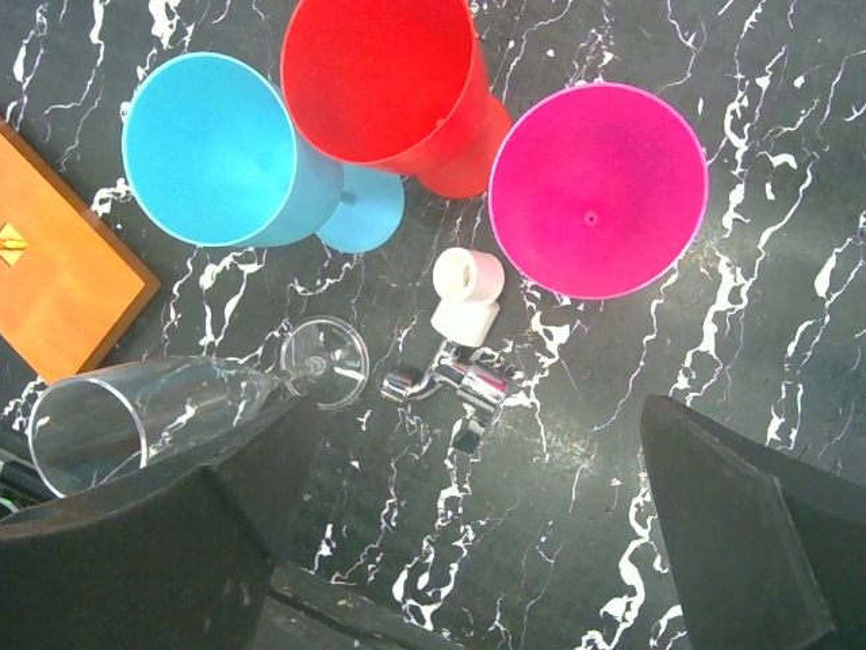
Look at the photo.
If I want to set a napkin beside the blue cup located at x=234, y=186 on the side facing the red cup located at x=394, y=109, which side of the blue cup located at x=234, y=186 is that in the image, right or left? right
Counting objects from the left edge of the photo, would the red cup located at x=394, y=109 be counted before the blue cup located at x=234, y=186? no
